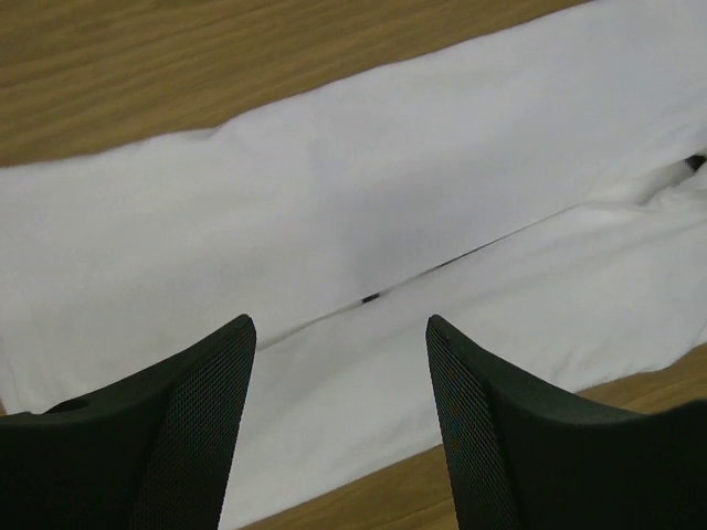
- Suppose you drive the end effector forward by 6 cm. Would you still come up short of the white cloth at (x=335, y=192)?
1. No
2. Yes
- 2
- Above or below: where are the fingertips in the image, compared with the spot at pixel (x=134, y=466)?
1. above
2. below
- 1
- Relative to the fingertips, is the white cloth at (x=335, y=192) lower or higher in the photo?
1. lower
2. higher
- 2
